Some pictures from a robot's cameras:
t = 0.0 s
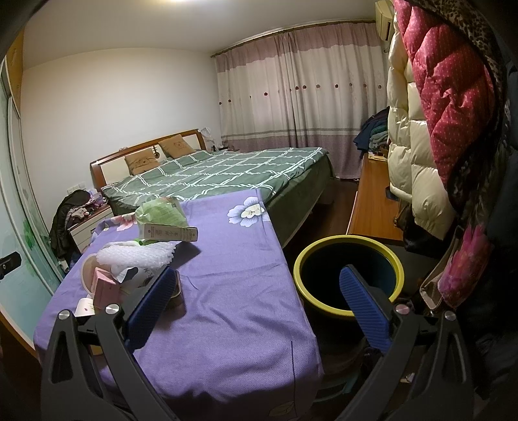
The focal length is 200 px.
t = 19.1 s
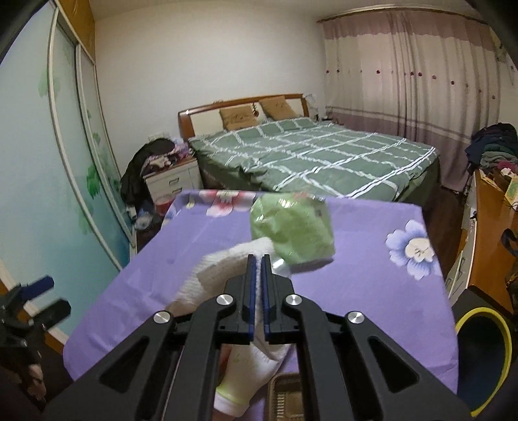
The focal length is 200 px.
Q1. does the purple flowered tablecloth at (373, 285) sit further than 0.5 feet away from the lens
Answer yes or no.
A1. Yes.

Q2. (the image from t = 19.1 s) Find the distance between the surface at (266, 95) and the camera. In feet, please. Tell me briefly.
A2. Along the camera's viewing axis, the surface at (266, 95) is 8.1 feet out.

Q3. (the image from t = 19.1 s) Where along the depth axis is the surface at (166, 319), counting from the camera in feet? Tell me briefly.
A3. The distance between the lens and the surface at (166, 319) is 0.2 feet.

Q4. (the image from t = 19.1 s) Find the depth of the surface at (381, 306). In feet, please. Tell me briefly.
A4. The depth of the surface at (381, 306) is 0.7 feet.

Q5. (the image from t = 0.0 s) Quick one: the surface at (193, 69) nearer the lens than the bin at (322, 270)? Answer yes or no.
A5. No.

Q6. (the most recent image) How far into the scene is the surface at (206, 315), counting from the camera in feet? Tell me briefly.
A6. The distance from the camera to the surface at (206, 315) is 0.2 feet.

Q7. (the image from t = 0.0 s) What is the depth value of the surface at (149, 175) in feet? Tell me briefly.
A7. In camera coordinates, the surface at (149, 175) has a depth of 6.9 feet.

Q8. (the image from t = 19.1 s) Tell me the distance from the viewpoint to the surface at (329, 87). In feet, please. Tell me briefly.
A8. The depth of the surface at (329, 87) is 9.3 feet.

